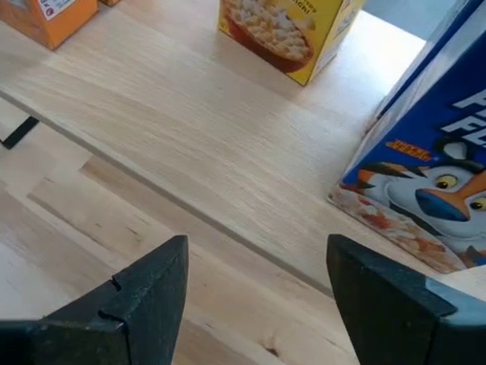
<question>Say whether the arm needs to shift left or right to align with the blue box located at (456, 180).</question>
<answer>right</answer>
<question>Moving forward 0.9 cm along where it's aimed, does the hand stay short of the blue box located at (456, 180)? Write 1 for yes and 0 for no.</question>
<answer>1</answer>
